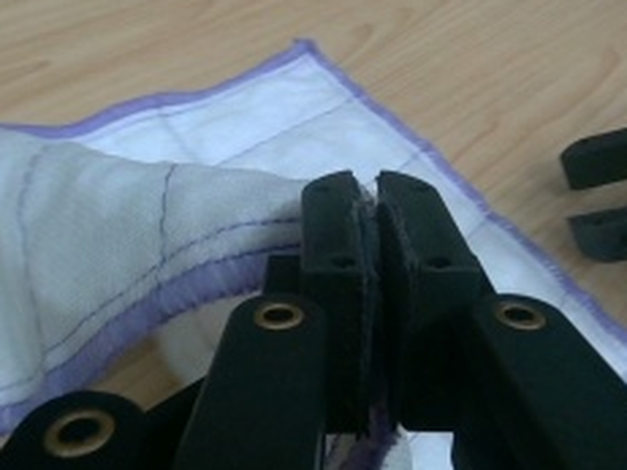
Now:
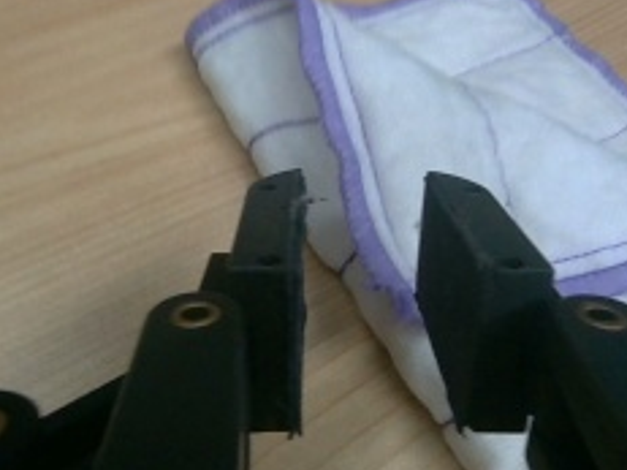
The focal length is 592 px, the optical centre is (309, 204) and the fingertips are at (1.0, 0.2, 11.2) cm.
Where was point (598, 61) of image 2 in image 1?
[387, 114]
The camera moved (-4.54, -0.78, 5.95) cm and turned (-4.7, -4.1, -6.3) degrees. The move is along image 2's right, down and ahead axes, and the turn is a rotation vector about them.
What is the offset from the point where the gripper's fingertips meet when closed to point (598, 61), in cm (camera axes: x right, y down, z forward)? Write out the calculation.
Match in image 1: (387, 114)
Lens distortion: small
With the camera's turn undone = (387, 114) rotated by (4.7, 4.1, 6.3) degrees = (445, 74)
Disparity in x = 445 - 598 = -153 px
Pixels from centre = 445 - 309 = 136 px
Depth = (focal length × move right - pixels from centre × move ahead) / disparity = (592 × (-4.54) - 136 × 5.95) / (-153) = (-2687.68 - 809.2) / (-153) = -3496.88 / (-153) = 22.9 cm
Right of the camera = (x - centre x) × depth / focal length = (598 - 309) × 22.9 / 592 = 11.2 cm
Down from the camera = (y - centre y) × depth / focal length = (61 - 204) × 22.9 / 592 = -5.5 cm
From the fingertips = (right, down, depth) - fingertips = (11.2, -5.5, 22.9) - (1.0, 0.2, 11.2) = (10.2, -5.7, 11.7) cm
Would closing now pinch that exact spot? no
